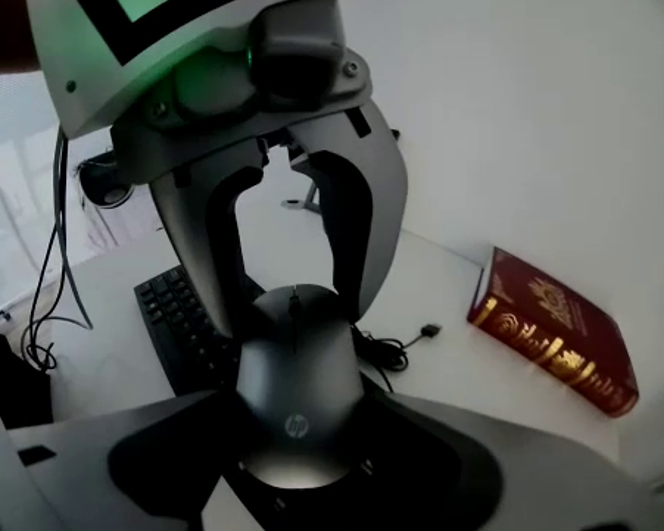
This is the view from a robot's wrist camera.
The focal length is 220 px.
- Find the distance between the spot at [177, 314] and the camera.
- ~18.8 centimeters
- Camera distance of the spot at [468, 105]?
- ~29.8 centimeters
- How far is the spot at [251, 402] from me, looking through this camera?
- ~8.4 centimeters
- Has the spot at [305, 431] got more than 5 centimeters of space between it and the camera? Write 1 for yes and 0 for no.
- 1
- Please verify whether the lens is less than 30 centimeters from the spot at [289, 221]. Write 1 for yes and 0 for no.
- 0
